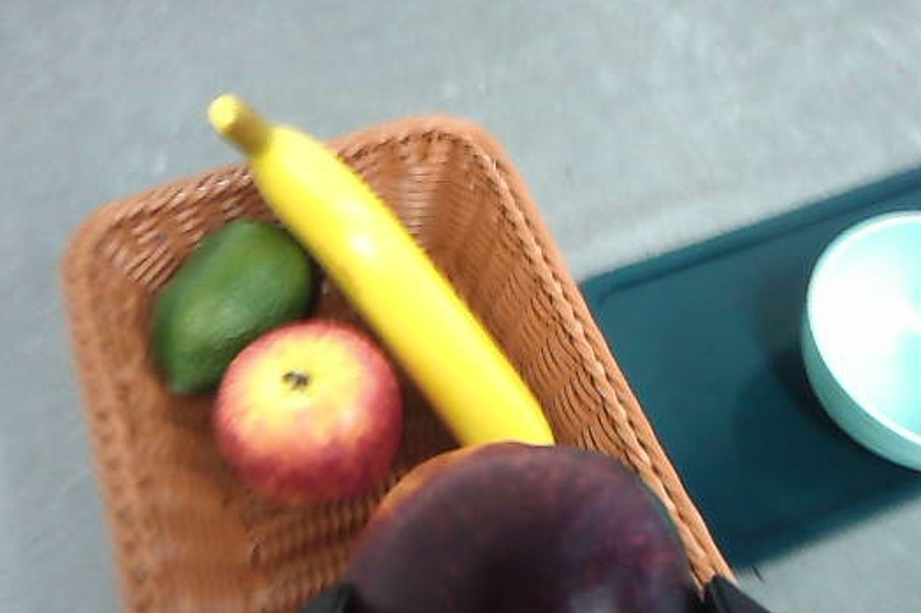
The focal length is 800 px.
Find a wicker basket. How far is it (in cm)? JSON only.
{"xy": [125, 519], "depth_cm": 28.6}
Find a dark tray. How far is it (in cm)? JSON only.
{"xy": [714, 394], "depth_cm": 38.7}
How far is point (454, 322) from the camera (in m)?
0.34
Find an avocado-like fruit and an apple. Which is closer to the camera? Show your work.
Avocado-like fruit: at (231, 304), depth ~ 32.5 cm
Apple: at (306, 410), depth ~ 28.9 cm
Depths: 28.9 < 32.5
Closer: apple
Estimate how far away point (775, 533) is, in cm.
35.6
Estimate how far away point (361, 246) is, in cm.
33.3
